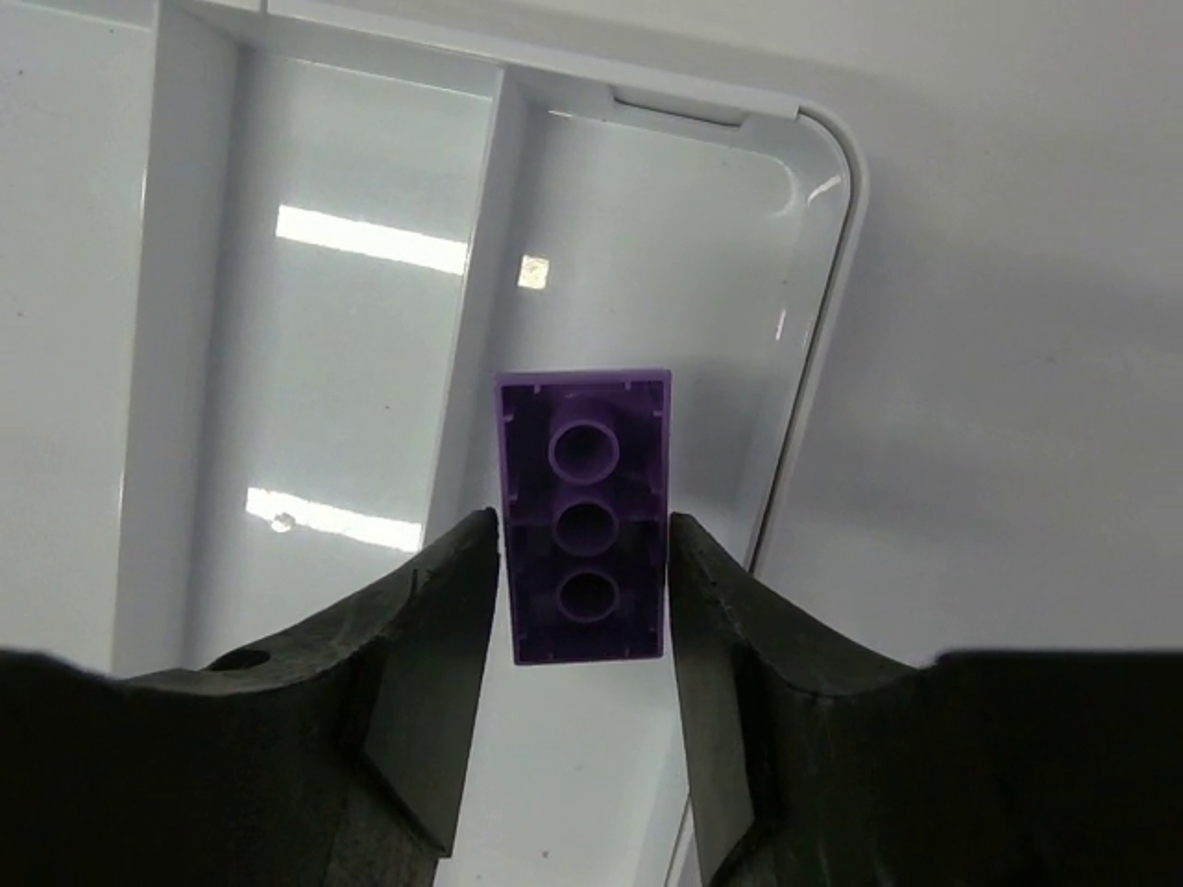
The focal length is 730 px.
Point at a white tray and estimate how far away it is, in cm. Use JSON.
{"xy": [252, 416], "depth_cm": 21.2}
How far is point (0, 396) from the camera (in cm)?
21.6
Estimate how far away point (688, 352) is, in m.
0.200
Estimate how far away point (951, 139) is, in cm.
18.9
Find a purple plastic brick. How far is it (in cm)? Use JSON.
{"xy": [585, 435], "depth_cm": 14.2}
